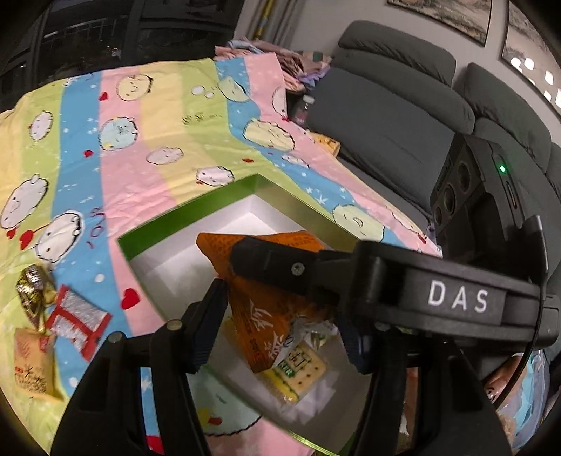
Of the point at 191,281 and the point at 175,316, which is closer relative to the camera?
the point at 175,316

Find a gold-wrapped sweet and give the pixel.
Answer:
[33,291]

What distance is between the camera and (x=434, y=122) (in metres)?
0.553

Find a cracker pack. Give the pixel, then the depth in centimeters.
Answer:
[302,372], 16.0 centimeters

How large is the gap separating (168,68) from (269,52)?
1.222ft

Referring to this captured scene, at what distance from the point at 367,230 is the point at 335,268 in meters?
0.362

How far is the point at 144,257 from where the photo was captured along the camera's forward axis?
191 mm

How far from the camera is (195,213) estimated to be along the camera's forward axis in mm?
226

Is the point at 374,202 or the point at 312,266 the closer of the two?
the point at 312,266

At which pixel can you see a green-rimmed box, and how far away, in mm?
(182, 210), 208 mm

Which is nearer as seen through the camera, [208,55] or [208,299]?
[208,299]

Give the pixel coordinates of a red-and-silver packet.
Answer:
(79, 323)

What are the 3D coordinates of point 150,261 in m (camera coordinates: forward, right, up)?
(0.201, -0.142, -0.034)

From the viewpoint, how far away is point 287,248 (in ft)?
0.276

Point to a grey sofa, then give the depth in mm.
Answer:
(393,116), 593 mm

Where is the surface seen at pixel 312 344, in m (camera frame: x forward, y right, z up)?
(0.188, 0.030, -0.112)

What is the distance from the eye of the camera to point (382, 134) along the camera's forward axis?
592mm

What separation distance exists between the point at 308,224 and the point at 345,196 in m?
0.235

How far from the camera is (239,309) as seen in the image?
0.343 feet

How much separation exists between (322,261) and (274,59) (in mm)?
762

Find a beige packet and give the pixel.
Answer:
(33, 365)

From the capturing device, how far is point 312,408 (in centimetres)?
14.6

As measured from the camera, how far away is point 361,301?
0.044 m
